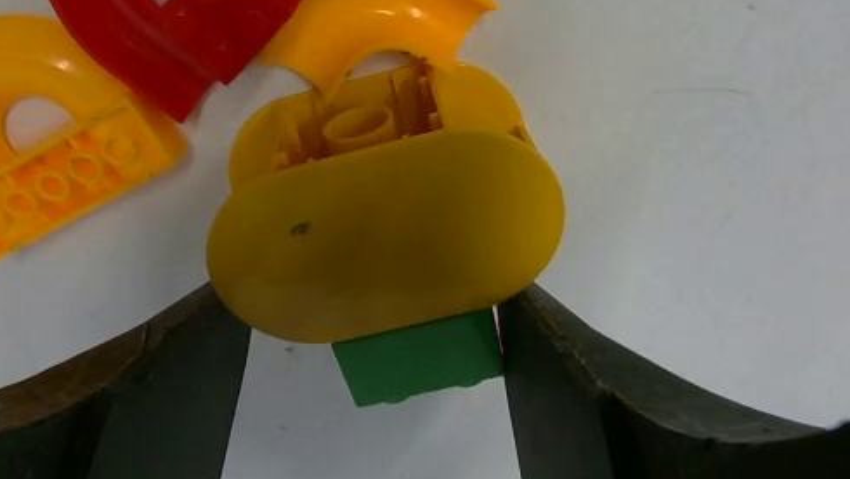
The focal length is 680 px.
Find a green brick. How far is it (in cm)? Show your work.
Pixel: (406, 361)
Edges: (343, 377), (499, 343)
Size in the image = √((499 - 343)² + (377 - 343)²) = 160 px
Physical size ≈ 3.1 cm
Distance from the camera = focal length · physical size / size in the image = 680 · 3.1 / 160 = 13.2 cm
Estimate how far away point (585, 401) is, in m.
0.079
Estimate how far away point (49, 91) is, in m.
0.126
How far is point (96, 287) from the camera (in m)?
0.158
